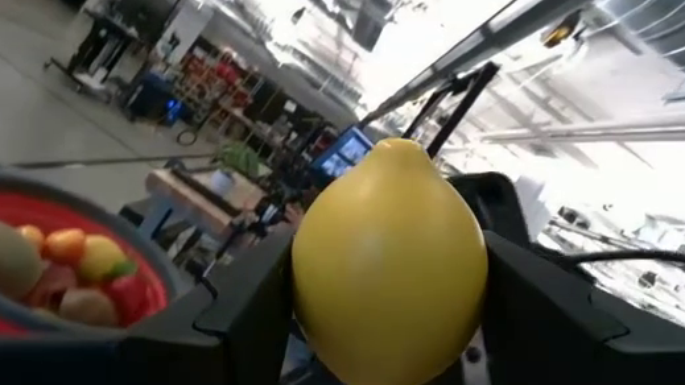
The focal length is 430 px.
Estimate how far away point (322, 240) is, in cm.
8.9
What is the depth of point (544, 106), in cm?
402.0
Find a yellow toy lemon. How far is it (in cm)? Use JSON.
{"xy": [388, 251], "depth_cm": 8.4}
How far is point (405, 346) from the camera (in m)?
0.08
